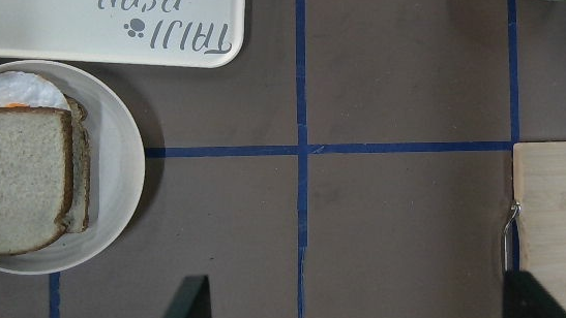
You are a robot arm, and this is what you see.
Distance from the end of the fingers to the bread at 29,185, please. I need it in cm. 39.6
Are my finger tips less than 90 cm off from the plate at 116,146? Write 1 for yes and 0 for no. 1
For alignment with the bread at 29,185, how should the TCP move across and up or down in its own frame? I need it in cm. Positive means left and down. [27.8, 4.2]
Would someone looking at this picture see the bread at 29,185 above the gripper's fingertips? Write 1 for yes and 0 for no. 1
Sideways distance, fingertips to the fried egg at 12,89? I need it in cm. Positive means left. 29.8
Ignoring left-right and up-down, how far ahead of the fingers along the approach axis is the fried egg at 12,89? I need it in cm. 29.4
